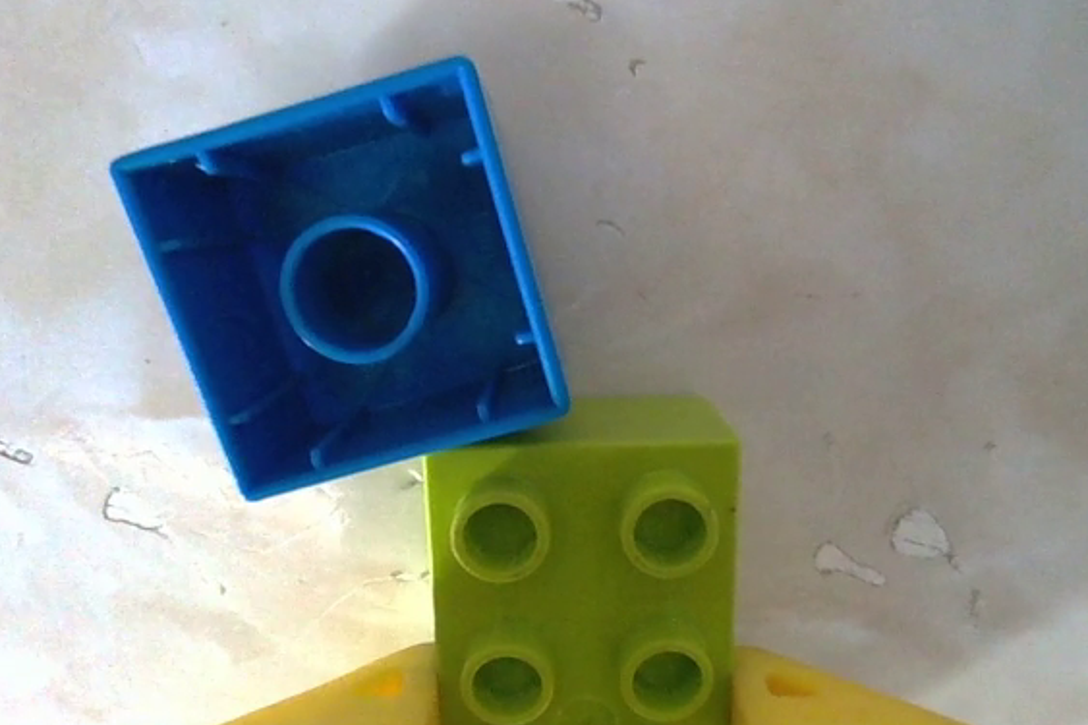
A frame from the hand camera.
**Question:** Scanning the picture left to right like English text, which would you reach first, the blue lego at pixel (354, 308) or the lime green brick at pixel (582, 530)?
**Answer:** The blue lego.

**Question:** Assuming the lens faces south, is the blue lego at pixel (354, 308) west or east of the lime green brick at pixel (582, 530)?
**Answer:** East.

